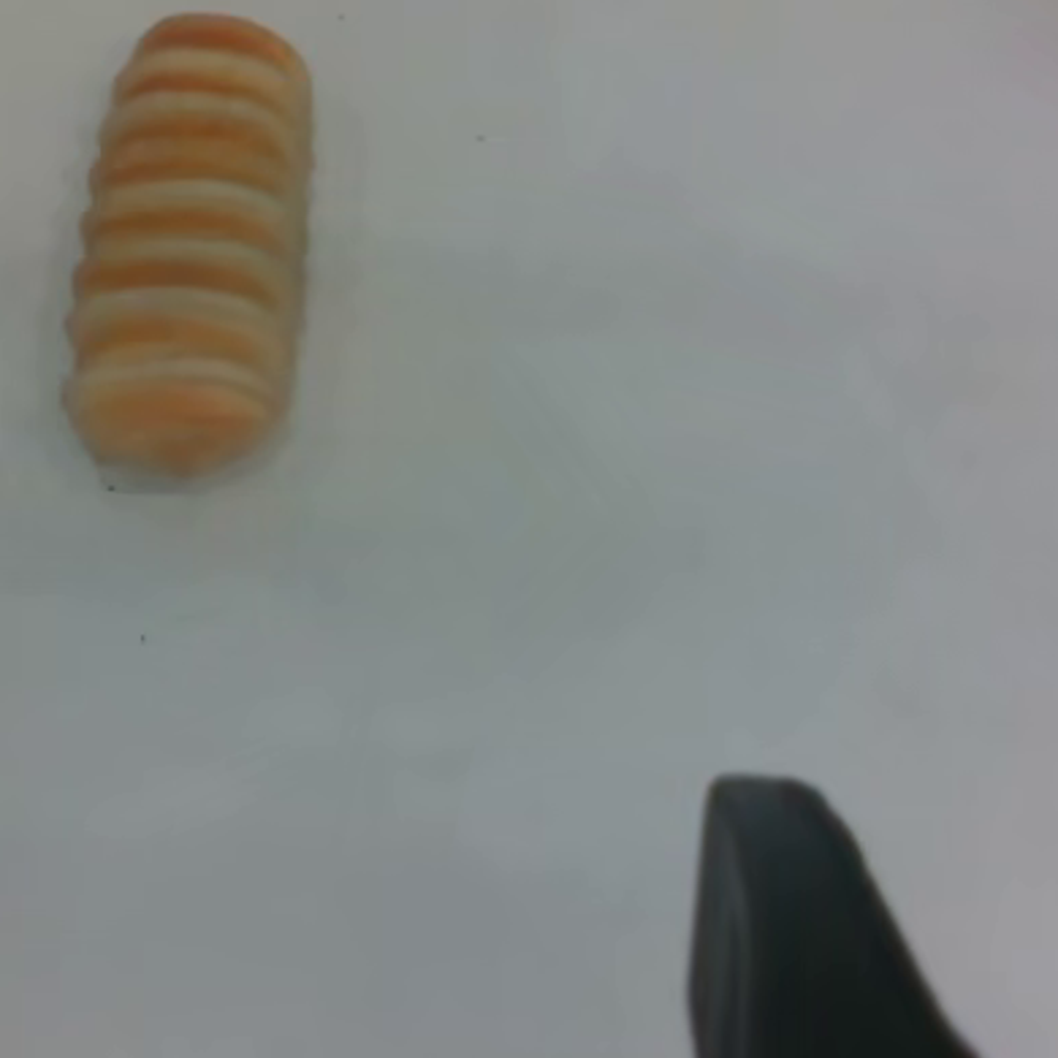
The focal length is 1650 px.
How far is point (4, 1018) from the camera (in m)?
0.401
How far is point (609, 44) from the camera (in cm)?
53.6
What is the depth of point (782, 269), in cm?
50.0
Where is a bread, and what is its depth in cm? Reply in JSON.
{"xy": [188, 283], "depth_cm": 44.4}
